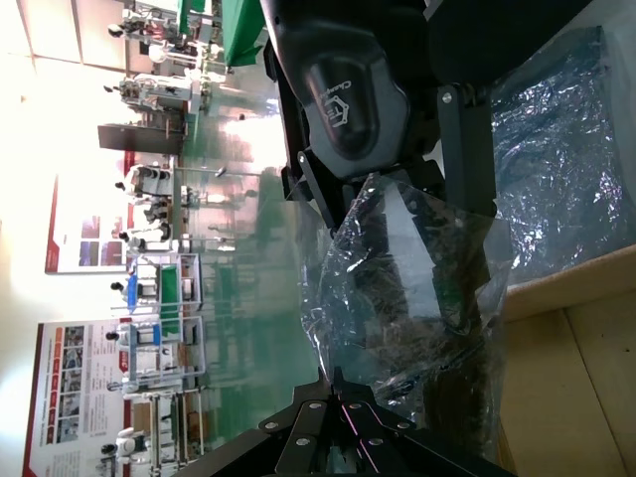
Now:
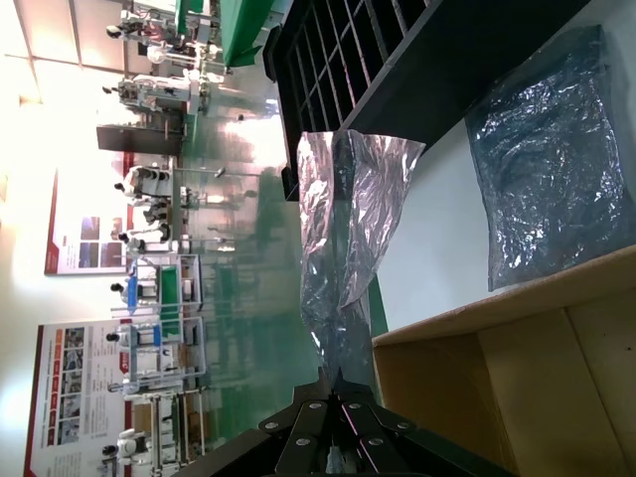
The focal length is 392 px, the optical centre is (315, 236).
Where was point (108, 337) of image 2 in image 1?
[108, 336]
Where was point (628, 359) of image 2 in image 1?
[626, 360]
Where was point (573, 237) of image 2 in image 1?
[572, 237]
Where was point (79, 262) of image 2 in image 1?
[79, 261]
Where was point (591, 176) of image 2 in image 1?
[591, 177]
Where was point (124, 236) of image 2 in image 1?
[125, 234]
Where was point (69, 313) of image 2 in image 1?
[68, 312]
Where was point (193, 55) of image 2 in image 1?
[194, 54]
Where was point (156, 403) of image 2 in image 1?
[155, 403]
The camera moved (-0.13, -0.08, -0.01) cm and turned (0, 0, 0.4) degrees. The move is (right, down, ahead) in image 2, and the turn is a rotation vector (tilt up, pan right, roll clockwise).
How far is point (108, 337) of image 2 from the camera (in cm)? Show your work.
In image 1: (108, 336)
Lens distortion: small
With the camera's turn undone = (108, 336) rotated by (0, 0, -0.4) degrees = (109, 337)
Parallax in x = 109 − 108 = 1 px, too small to triangulate
Estimated depth ≈ 609.5 cm
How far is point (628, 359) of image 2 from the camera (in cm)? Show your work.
In image 1: (626, 360)
Lens distortion: small
With the camera's turn undone = (626, 360) rotated by (0, 0, -0.4) degrees = (627, 358)
Parallax in x = 627 − 628 = -1 px, too small to triangulate
Estimated depth ≈ 33.8 cm
